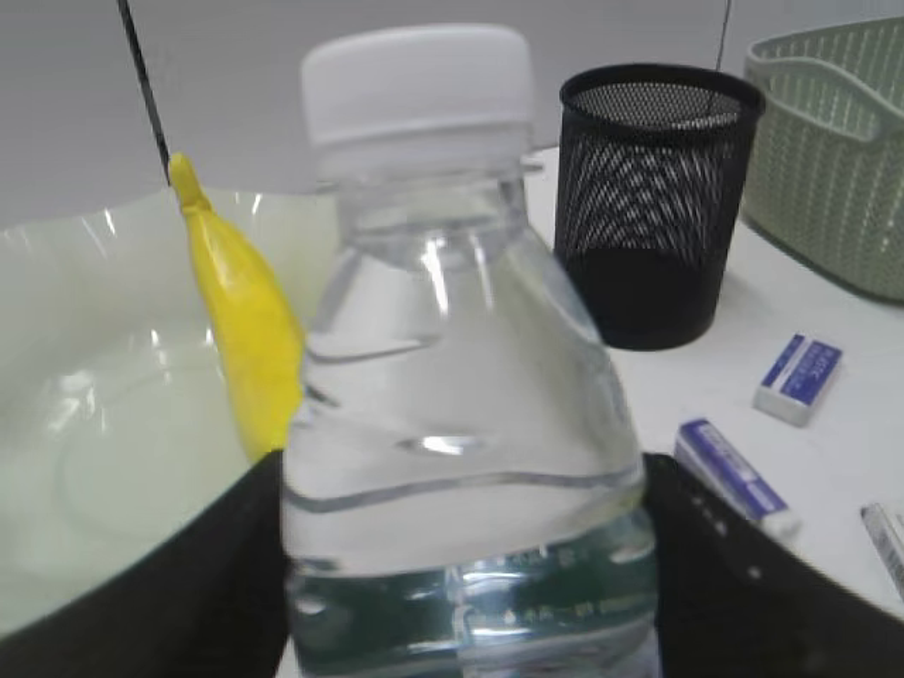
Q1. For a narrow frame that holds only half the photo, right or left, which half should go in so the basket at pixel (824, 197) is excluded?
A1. Left.

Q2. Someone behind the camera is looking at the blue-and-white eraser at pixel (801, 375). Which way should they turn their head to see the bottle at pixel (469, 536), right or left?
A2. Left.

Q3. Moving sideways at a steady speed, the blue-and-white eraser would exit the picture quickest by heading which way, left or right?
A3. Right.

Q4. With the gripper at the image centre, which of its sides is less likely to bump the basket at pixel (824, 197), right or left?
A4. Left.

